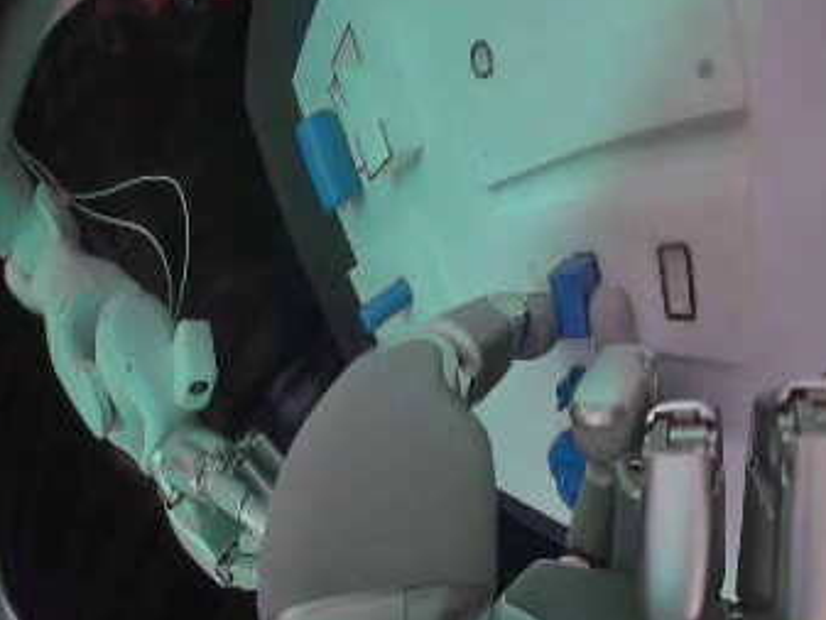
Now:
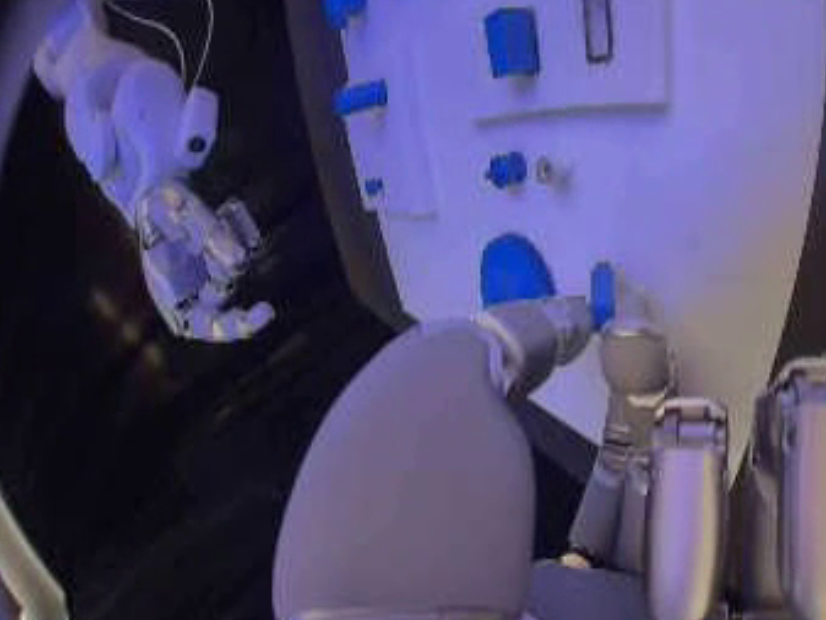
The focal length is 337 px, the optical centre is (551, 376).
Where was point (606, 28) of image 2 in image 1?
[687, 289]
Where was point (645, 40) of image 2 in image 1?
[732, 303]
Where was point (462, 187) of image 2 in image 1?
[513, 395]
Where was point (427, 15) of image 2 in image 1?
[449, 225]
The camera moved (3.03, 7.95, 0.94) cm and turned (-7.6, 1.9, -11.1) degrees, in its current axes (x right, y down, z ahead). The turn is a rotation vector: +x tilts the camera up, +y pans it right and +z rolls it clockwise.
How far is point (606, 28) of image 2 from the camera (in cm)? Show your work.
Match in image 1: (687, 289)
Lens distortion: too large to triangulate
Estimated depth ≈ 10.6 cm
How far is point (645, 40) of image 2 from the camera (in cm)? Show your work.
Match in image 1: (732, 303)
Lens distortion: too large to triangulate
Estimated depth ≈ 10.1 cm
